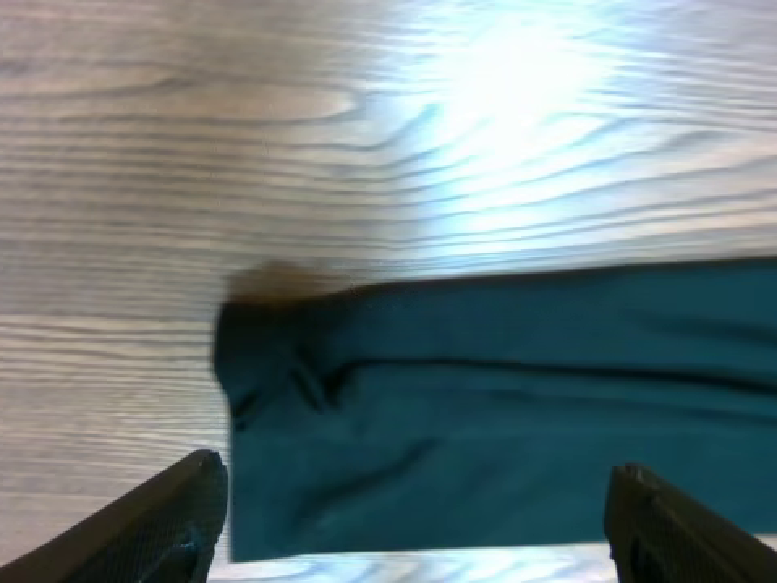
Question: From this vantage point, how far off is the cloth seen at (444, 402)? Reply in plain English.
Answer: That's 30.3 cm.

Question: If I wanted my jaws lined up with the cloth seen at (444, 402), how far would I slide sideways? Reply in plain English.
Answer: About 1.4 cm to the right.

